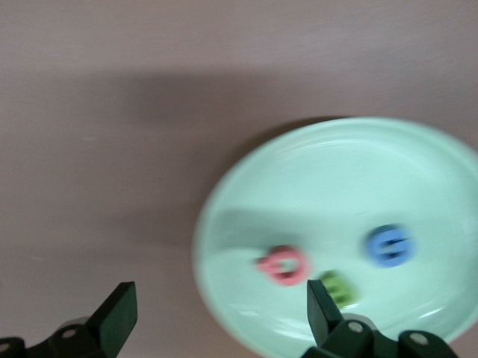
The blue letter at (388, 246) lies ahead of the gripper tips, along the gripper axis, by 1.6 inches.
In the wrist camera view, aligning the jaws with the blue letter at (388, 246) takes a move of 4.6 inches to the right and 0.3 inches up.
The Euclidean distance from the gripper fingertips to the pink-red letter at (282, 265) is 2.7 inches.
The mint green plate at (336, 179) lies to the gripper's right.
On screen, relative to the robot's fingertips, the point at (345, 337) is lower.
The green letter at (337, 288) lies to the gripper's right.
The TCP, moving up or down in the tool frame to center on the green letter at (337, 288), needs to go 1.1 inches down.
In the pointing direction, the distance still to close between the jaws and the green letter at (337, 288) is 2.0 inches.
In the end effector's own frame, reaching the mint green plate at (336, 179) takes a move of 3.0 inches to the right, 2.2 inches up and 1.4 inches forward.
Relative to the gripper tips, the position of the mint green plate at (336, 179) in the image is higher.
